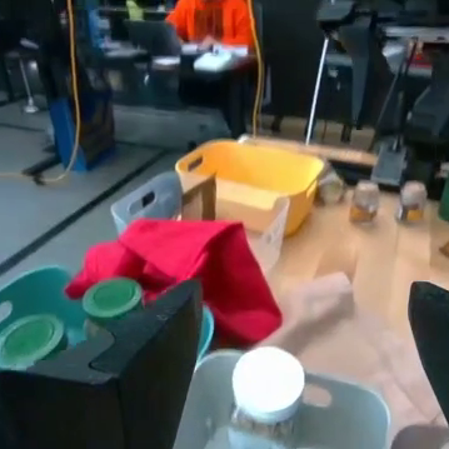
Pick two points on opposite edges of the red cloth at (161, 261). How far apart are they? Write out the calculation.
True size ≈ 19.9 cm
Edges: (100, 243), (271, 294)
Size in pixels = √((271 − 100)² + (294 − 243)²) = 178 px
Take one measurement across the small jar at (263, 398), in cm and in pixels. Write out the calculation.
True size ≈ 4.1 cm
Edges: (234, 396), (301, 402)
Size in pixels = √((301 − 234)² + (402 − 396)²) = 67 px
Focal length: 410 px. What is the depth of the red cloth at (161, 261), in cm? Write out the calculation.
Distance = focal length × true size ÷ size in pixels = 410 × 19.9 ÷ 178 = 45.8 cm
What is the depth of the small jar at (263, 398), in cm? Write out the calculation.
Distance = focal length × true size ÷ size in pixels = 410 × 4.1 ÷ 67 = 25.1 cm
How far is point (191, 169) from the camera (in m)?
0.672
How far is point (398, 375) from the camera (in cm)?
39.5
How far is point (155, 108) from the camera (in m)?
3.984
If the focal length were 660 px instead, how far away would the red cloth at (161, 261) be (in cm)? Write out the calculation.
Distance = focal length × true size ÷ size in pixels = 660 × 19.9 ÷ 178 = 73.8 cm
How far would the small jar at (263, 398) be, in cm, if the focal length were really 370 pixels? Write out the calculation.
Distance = focal length × true size ÷ size in pixels = 370 × 4.1 ÷ 67 = 22.6 cm
